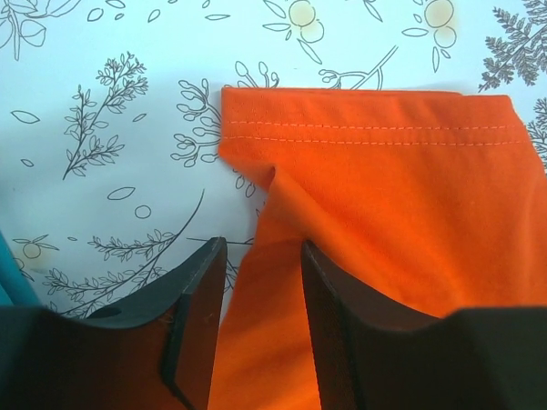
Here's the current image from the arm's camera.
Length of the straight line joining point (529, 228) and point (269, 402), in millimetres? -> About 139 millimetres apart.
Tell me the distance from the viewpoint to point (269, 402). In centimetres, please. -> Roughly 16.6 centimetres.
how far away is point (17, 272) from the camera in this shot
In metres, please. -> It's 0.138 metres away.
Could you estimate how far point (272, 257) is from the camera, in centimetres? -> Its depth is about 15.3 centimetres.
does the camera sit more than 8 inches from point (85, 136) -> no
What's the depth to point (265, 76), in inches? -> Approximately 5.6 inches.
